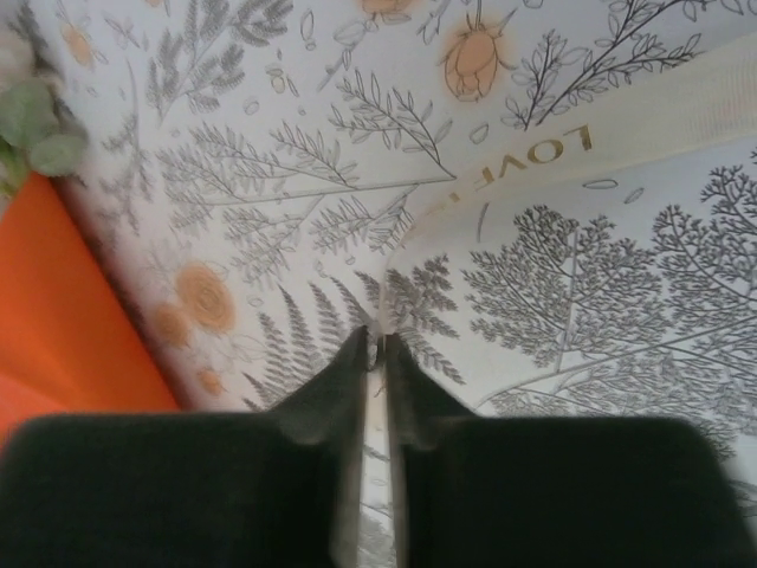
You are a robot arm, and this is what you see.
<question>Starting above the leaf located at (x=30, y=118), does the gripper need to move right in the image to reach the ribbon located at (x=662, y=113)?</question>
<answer>yes</answer>
<question>Splitting the image with a vertical line between the ribbon located at (x=662, y=113) and the leaf located at (x=30, y=118), is the ribbon located at (x=662, y=113) in the left or right part?</question>
<answer>right</answer>
<question>If a cord tied at the lens exactly reached the ribbon located at (x=662, y=113), would it be too short for the leaf located at (x=30, y=118)?</question>
<answer>yes</answer>
<question>Is it false that the ribbon located at (x=662, y=113) is closer to the camera than the leaf located at (x=30, y=118)?</question>
<answer>no</answer>
